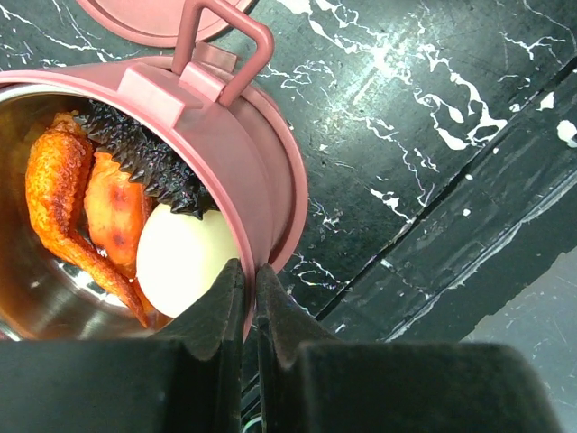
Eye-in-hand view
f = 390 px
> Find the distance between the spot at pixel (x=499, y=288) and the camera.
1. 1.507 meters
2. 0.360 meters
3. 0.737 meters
2
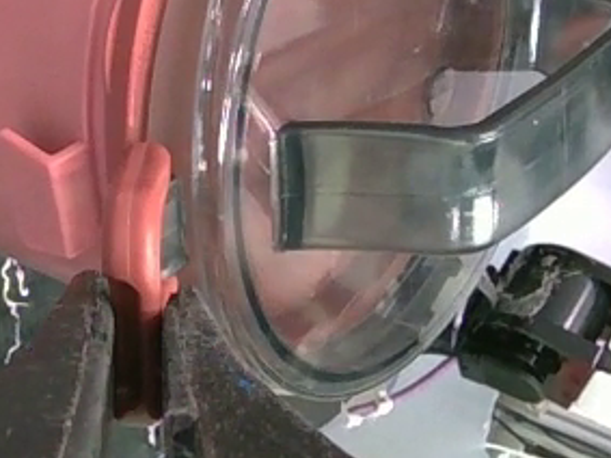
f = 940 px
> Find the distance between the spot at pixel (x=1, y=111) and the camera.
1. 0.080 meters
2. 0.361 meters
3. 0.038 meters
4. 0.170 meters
4
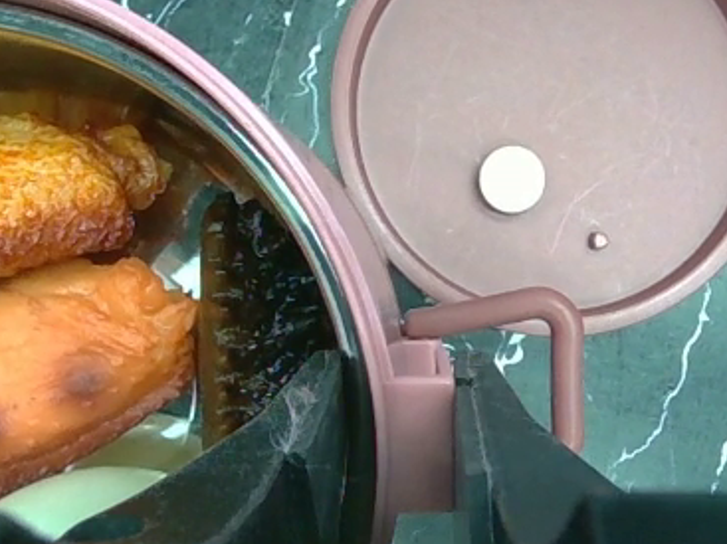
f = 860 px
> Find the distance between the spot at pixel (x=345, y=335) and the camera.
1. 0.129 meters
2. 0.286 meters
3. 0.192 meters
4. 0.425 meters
1
